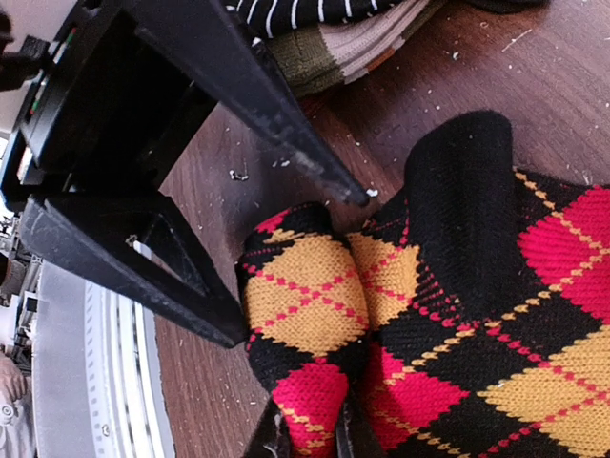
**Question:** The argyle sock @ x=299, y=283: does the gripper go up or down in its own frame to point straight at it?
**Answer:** up

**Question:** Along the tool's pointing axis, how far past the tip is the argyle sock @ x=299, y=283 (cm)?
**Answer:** around 1.1 cm

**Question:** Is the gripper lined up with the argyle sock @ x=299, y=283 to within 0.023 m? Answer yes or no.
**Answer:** no

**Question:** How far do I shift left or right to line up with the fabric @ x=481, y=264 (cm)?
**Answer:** 4.0 cm right

